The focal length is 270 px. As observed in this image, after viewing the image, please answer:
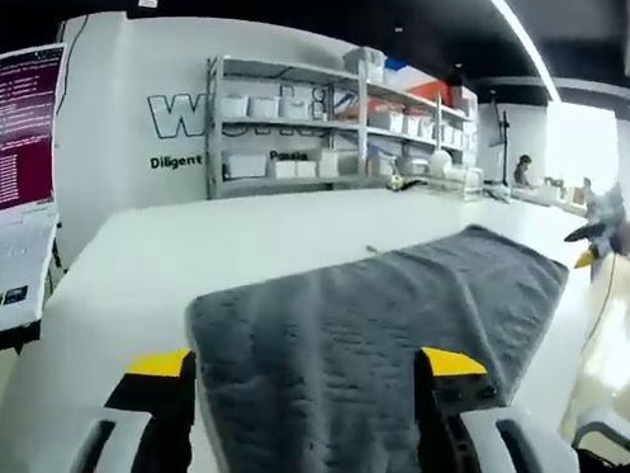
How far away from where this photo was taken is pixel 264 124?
106.26 inches

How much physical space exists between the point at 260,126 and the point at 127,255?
8.458 ft

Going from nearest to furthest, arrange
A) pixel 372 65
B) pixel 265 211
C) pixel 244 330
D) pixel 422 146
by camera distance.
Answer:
1. pixel 244 330
2. pixel 265 211
3. pixel 372 65
4. pixel 422 146

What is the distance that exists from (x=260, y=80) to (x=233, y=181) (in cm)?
127.3

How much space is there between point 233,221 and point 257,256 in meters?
0.297

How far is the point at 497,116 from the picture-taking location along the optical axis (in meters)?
1.664

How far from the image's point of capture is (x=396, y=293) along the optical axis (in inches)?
13.83

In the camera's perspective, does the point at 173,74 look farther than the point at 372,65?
No

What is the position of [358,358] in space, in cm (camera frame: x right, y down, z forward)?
(4.1, 11.4, 23.2)

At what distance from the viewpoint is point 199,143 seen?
7.910ft

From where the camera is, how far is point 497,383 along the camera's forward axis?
0.176 meters

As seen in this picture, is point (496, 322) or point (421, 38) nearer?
point (496, 322)

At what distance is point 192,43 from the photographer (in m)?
2.026

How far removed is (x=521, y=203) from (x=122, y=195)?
326.4 centimetres

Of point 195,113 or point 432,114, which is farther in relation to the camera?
point 432,114

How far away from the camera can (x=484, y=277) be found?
394mm

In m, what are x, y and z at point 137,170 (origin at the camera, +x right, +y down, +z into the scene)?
(-1.687, -0.633, 2.104)

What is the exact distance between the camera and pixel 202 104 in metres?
2.311

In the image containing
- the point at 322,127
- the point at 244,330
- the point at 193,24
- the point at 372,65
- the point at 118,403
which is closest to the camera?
the point at 118,403

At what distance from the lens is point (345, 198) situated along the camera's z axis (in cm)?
116.2

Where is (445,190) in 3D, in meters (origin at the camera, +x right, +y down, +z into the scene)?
(0.742, -0.257, 1.382)

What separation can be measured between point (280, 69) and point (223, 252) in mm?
2415

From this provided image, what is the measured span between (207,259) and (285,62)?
7.636 feet
